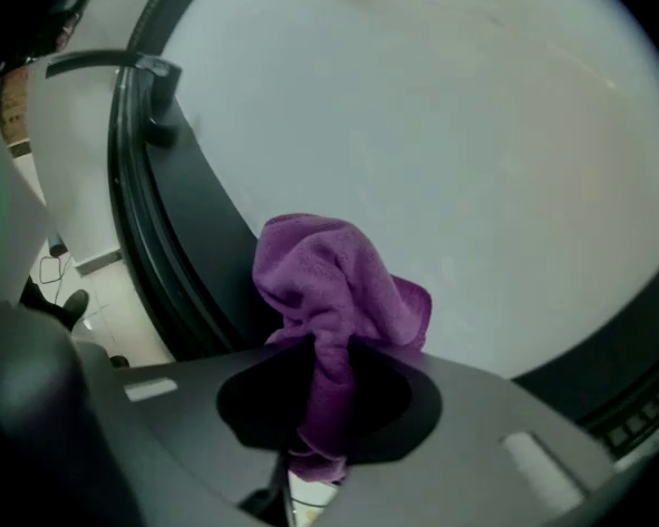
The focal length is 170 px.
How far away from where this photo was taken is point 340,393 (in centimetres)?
8.4

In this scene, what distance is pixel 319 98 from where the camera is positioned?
3.90 inches

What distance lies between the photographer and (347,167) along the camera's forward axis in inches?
4.41

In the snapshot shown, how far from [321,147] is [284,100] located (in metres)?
0.057

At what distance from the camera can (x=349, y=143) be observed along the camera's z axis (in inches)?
4.22

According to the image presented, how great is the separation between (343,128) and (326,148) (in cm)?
2.1

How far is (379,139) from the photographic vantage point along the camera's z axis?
10.4cm

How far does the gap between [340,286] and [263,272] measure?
45 mm

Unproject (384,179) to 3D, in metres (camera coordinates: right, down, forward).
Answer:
(0.040, -0.061, 0.111)

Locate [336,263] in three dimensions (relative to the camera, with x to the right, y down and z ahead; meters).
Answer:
(0.004, 0.000, 0.092)

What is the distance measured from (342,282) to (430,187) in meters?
0.096

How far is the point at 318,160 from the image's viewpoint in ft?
0.370

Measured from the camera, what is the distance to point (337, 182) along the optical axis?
0.115 metres

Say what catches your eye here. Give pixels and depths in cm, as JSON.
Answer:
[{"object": "purple cloth", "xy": [338, 288], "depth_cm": 9.2}]

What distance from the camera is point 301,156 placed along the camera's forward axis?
0.371 feet
